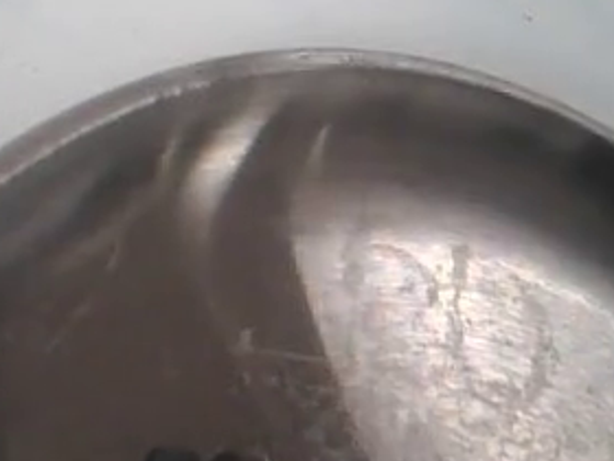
Prompt: What is the distance between the camera and the surface at 244,172, in millimeters? Answer in a sentence.
Response: By my estimate, the surface at 244,172 is 159 millimeters from the camera.

Prompt: camera distance: the plate at 481,315 less than the surface at 58,124? Yes or no?
Response: No

Prompt: Please tell me whether the surface at 154,66 or the surface at 595,194 is farther from the camera. Answer in a sentence.
Response: Between the surface at 154,66 and the surface at 595,194, the one lying at greater depth is the surface at 595,194.

Prompt: The surface at 571,200 and the surface at 185,38: which one is nearer to the camera? Answer in a sentence.
Response: Measured from the camera, the closer of the surface at 571,200 and the surface at 185,38 is the surface at 185,38.

Prompt: So how far away from us is the surface at 297,240 in this picture, in millimeters? Answer in a sentence.
Response: The z-distance from the camera to the surface at 297,240 is 161 millimeters.

